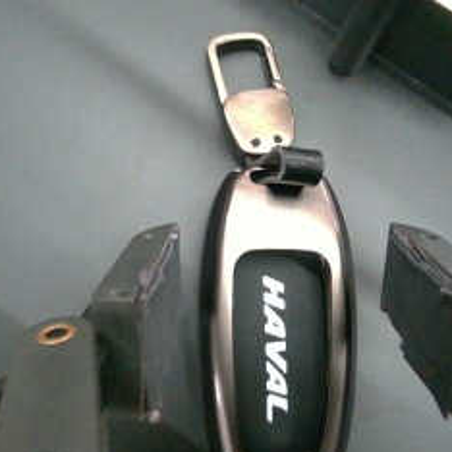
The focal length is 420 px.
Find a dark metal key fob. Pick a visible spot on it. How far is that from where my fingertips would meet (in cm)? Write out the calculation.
Where the fingertips would meet: pixel (279, 255), depth ≈ 11.2 cm
Dark metal key fob: pixel (277, 284), depth ≈ 9.4 cm
Ahead = object depth − fingertip depth = 9.4 − 11.2 = -1.8 cm
Right of the fingertips ≈ -0.2 cm
Down from the fingertips ≈ 0.5 cm
Straight-line distance = √(ahead² + right² + down²) = √((-1.8)² + (-0.2)² + 0.5²) = 1.9 cm
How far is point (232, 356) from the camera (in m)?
0.089
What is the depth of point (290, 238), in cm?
9.7
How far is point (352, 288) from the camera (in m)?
0.098
